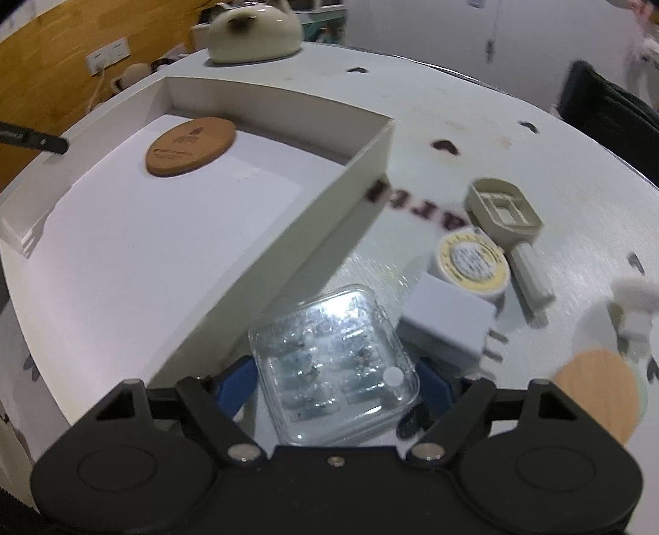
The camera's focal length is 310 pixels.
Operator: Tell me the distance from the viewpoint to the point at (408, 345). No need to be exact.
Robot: 153 mm or so.
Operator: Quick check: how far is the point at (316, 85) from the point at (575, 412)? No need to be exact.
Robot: 423 mm
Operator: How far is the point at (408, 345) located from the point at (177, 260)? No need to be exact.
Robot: Around 158 mm.
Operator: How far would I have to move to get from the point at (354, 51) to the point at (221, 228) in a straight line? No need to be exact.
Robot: Close to 456 mm.
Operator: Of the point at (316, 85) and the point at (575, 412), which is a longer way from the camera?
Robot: The point at (316, 85), by depth.
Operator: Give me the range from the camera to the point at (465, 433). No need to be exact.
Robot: I'd estimate 58 mm.
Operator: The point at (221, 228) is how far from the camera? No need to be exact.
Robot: I'd estimate 213 mm.
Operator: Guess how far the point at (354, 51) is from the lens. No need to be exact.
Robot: Somewhere near 464 mm.
